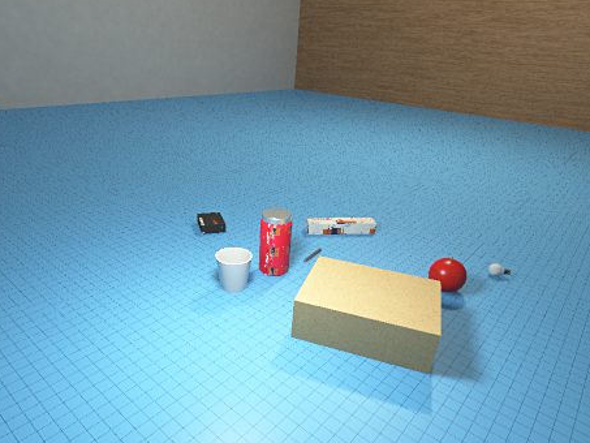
Relative to the camera, is the box at column 370, row 313 nearer than the jar at column 275, row 241? Return a boolean. -> true
Tell me the distance between the camera and the cup at column 233, row 274. Measure in centimetres. Just the number. -> 83.1
How far off is the spot at column 20, row 321 from whoever took this picture (centimetres)? Just the number. -> 71.9
Please report the distance between the lens and the spot at column 227, row 288. Measure in centimetres. Just the number. -> 85.4
When you look at this picture and think about how far things are from the camera, which would you say is nearer, the spot at column 436, row 321 or the spot at column 287, row 124? -> spot at column 436, row 321
Does the spot at column 492, row 184 sit beyond the 400 centimeters mark from the camera? Return a boolean. -> false
What's the z-distance of the spot at column 399, row 292 from the camera (centimetres)? Just the number. -> 75.6
What is the distance between the camera and the spot at column 361, row 313 (centimetres)? Just the number. -> 68.5
